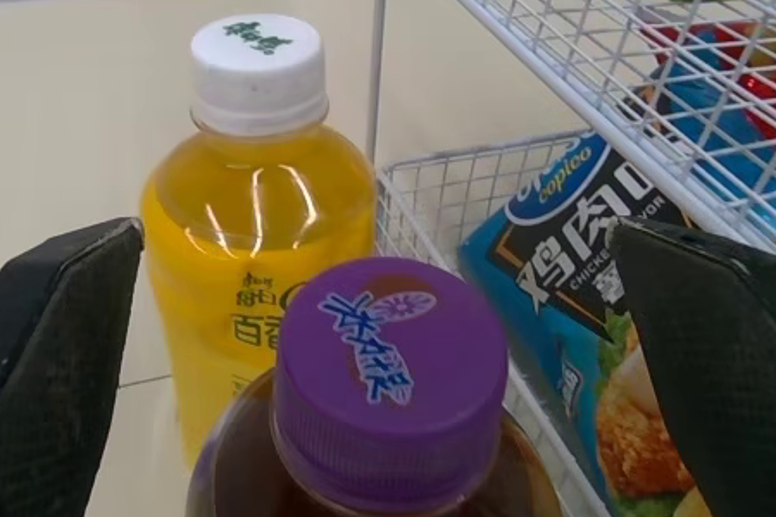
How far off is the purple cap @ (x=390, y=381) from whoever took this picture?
About 7.1 centimetres
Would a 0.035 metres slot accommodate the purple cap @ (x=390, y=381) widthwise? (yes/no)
Yes
